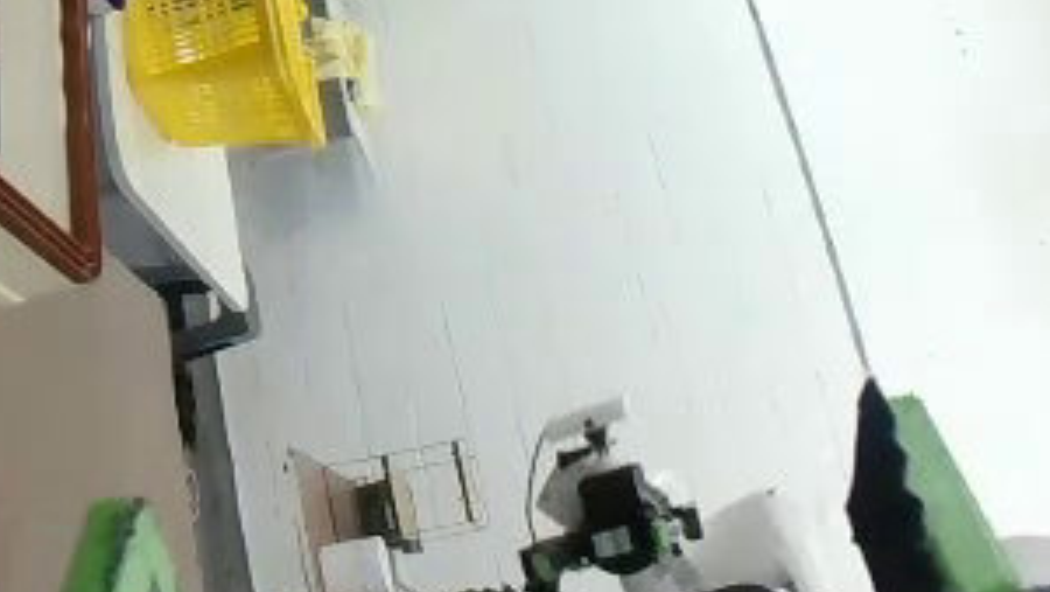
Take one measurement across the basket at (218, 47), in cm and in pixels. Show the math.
Real size ≈ 20.5 cm
Edge pixels: (132, 72), (305, 43)
Apparent size = √((305 − 132)² + (72 − 43)²) = 175 px
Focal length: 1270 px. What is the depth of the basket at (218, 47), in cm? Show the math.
Distance = focal length × real size ÷ apparent size = 1270 × 20.5 ÷ 175 = 148.8 cm
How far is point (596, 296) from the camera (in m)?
4.56
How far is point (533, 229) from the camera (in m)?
4.68
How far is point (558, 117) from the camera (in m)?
4.80
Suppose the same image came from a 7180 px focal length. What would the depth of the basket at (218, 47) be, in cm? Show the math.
Distance = focal length × real size ÷ apparent size = 7180 × 20.5 ÷ 175 = 841.1 cm
